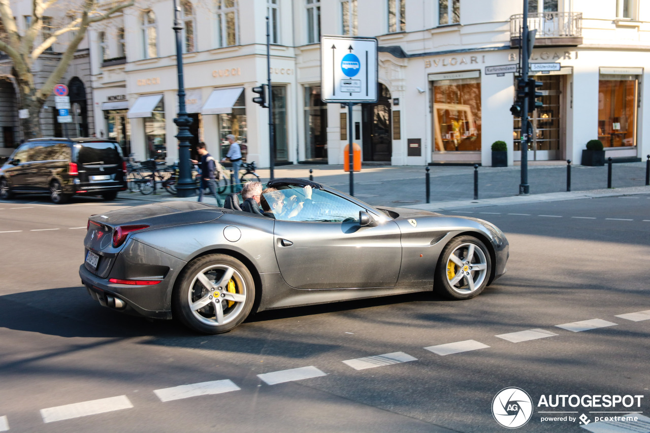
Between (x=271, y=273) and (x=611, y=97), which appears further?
(x=611, y=97)

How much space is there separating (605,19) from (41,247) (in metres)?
23.2

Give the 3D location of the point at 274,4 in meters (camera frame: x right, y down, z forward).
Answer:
(-2.42, -10.15, 30.75)

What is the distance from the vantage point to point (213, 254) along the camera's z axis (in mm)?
5180

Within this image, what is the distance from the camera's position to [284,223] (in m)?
5.58

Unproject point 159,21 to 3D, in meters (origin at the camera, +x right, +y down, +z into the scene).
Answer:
(-8.85, -10.46, 34.41)

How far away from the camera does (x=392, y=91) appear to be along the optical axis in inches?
1104

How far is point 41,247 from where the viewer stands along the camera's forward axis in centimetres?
999

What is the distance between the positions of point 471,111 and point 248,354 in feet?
76.0

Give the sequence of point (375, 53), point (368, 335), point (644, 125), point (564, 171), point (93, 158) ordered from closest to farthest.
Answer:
point (368, 335), point (375, 53), point (93, 158), point (564, 171), point (644, 125)

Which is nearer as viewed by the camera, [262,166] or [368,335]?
[368,335]

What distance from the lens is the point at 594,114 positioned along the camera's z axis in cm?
2578

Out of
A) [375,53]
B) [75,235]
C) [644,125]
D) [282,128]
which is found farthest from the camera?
[282,128]

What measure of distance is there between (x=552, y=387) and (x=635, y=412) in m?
0.51

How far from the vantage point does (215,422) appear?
3.57 meters

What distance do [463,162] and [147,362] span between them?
23184 millimetres

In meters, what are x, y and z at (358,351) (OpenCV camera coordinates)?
(0.25, 1.01, 4.79)

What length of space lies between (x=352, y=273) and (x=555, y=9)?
22844 mm

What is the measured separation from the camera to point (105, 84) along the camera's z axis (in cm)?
3903

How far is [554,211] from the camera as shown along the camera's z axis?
1343 cm

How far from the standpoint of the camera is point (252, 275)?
17.7 feet

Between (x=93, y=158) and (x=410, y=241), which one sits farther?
(x=93, y=158)

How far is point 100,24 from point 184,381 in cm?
3577
